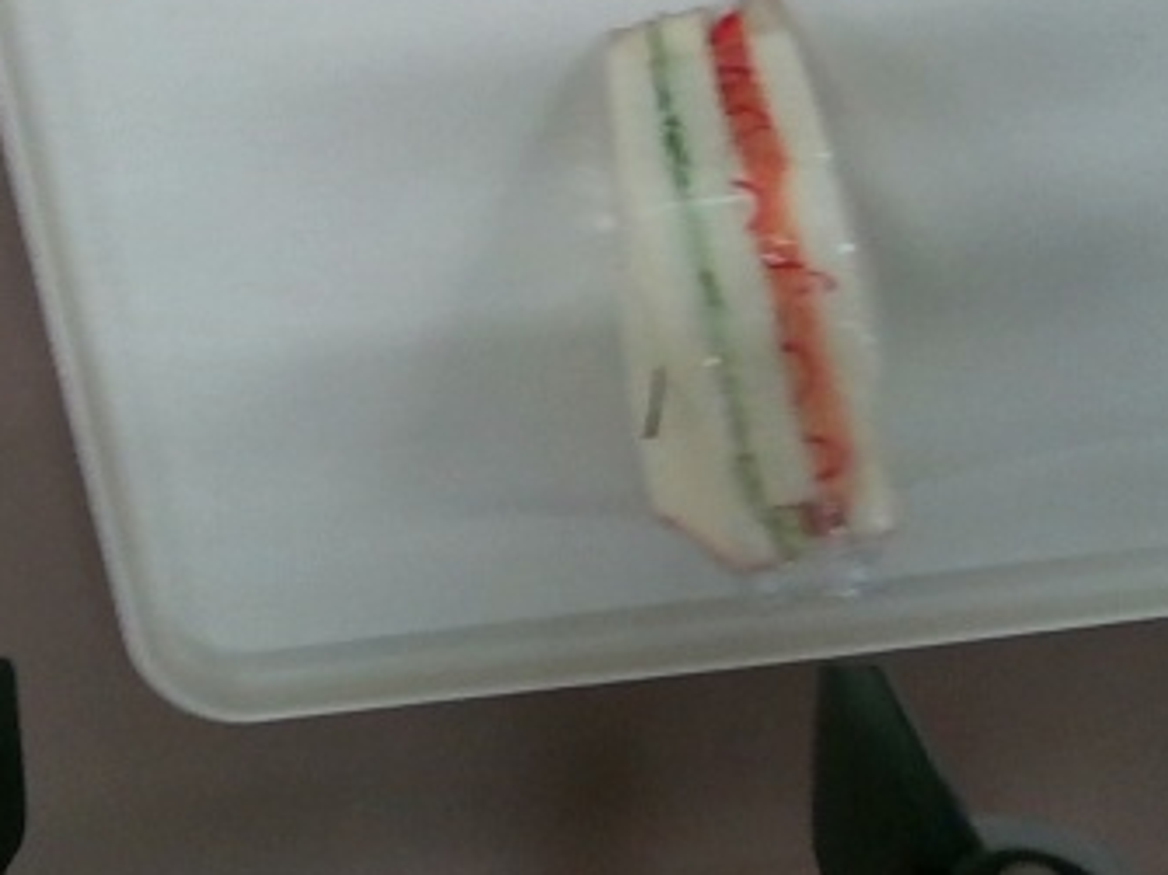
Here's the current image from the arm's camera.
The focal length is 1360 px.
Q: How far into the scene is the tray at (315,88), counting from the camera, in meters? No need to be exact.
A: Close to 0.37m.
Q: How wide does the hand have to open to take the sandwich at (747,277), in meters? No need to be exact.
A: Looks like 0.06m.
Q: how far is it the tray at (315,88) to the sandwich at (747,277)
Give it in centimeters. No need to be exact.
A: It's about 13cm.
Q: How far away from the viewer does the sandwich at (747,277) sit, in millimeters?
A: Approximately 330mm.
